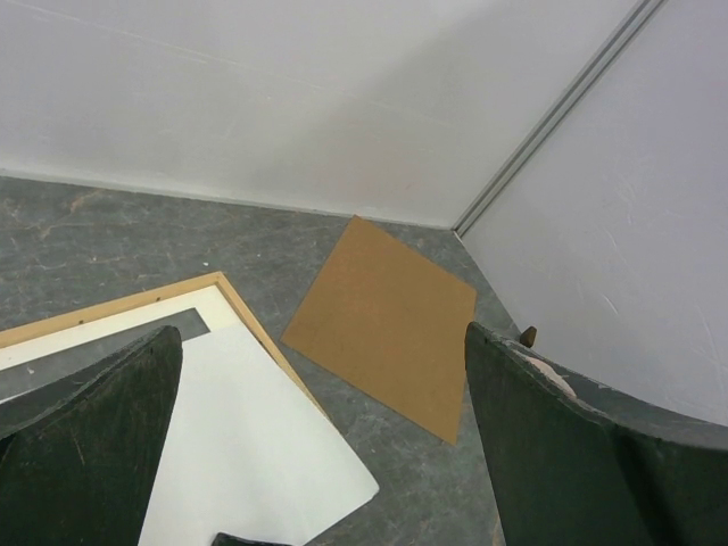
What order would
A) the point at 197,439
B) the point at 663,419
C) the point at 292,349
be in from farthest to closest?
the point at 292,349 > the point at 197,439 > the point at 663,419

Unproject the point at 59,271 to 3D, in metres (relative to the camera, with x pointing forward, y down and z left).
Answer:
(0.606, -0.002, 0.395)

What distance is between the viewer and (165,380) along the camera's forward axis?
131 millimetres

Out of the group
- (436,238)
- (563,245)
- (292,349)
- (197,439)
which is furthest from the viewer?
(436,238)

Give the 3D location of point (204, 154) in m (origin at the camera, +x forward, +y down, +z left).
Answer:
(0.798, -0.197, 0.267)

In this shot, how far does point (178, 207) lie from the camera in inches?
31.10

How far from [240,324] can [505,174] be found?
71.3cm

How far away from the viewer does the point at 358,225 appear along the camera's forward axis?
1.006 m

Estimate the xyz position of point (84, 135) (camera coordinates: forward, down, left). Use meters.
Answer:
(0.693, -0.202, 0.412)

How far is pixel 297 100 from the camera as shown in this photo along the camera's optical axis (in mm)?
794

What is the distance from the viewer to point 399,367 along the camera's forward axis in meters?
0.794

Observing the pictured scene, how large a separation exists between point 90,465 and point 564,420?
0.087m

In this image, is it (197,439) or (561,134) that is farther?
(561,134)

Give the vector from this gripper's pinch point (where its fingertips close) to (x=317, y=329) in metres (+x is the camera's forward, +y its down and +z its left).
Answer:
(0.613, 0.068, 0.060)

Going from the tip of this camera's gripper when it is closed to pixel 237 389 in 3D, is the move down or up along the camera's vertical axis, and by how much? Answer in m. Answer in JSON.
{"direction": "down", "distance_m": 0.130}

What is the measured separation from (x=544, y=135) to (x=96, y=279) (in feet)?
2.929

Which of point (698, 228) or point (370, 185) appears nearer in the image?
point (698, 228)

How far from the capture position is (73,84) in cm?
63.7

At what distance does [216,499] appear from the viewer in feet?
1.704

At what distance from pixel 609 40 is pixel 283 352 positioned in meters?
0.833

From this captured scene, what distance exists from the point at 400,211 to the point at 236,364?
1.901 feet

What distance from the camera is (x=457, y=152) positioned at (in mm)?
1030

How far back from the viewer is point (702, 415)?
81.3 cm

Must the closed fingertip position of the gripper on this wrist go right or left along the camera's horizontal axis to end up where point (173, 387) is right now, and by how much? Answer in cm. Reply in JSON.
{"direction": "left", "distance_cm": 4.1}

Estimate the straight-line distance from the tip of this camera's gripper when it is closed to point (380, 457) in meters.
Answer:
0.565

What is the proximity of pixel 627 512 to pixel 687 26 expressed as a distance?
1030 millimetres

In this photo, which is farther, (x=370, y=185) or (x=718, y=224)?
(x=370, y=185)
